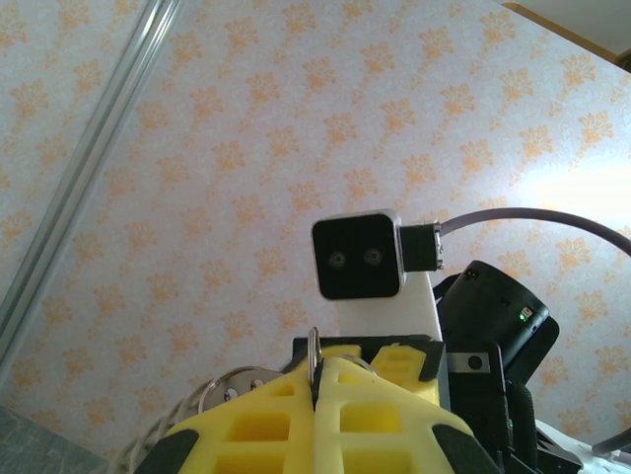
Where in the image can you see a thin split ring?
[314,344]

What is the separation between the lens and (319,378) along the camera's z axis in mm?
82

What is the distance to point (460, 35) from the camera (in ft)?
1.978

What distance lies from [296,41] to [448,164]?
313 millimetres

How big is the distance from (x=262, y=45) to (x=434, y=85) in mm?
282

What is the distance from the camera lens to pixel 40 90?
49.4cm

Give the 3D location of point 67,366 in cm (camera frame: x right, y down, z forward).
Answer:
(-42.0, 22.2, 66.4)

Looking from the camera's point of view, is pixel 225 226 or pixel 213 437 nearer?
pixel 213 437

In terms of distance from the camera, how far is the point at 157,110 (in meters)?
0.635

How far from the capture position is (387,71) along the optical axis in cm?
61.5

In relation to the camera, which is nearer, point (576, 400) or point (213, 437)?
point (213, 437)

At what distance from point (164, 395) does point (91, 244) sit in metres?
0.285

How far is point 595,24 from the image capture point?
1634 mm

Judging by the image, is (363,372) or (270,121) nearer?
(363,372)

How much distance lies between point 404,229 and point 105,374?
0.666 m

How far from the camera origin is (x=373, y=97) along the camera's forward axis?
24.39 inches

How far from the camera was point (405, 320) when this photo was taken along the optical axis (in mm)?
188

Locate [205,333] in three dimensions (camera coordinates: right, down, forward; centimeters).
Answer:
(-17.8, 16.1, 65.4)
